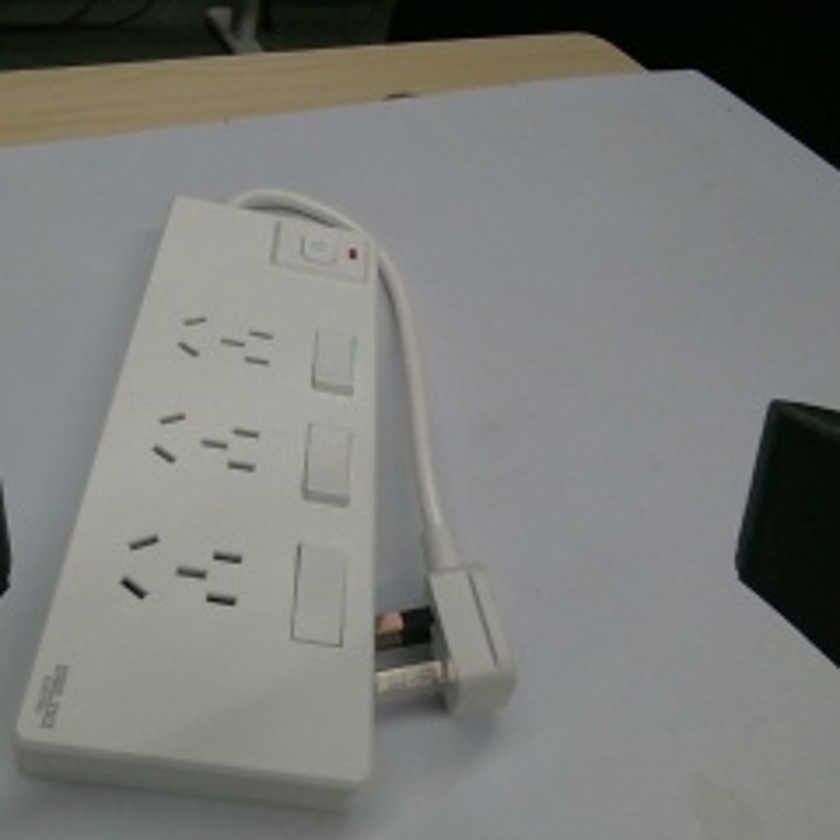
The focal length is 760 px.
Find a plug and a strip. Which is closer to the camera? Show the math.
Plug: pixel (456, 638), depth ≈ 19.9 cm
Strip: pixel (236, 509), depth ≈ 22.0 cm
Comparison: 19.9 < 22.0
Closer to the camera: plug
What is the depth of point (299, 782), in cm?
18.0
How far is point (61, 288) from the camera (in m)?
0.293
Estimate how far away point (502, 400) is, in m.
0.299
